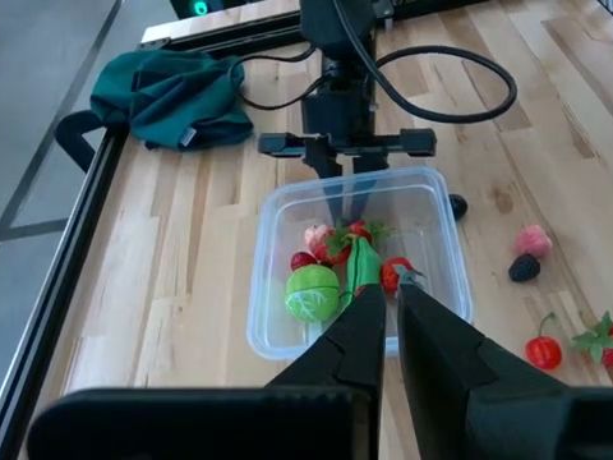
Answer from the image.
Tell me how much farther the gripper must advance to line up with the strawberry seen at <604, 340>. 16.9 centimetres
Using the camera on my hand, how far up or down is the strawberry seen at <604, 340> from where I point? down 12.7 centimetres
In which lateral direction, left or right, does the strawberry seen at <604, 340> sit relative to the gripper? right
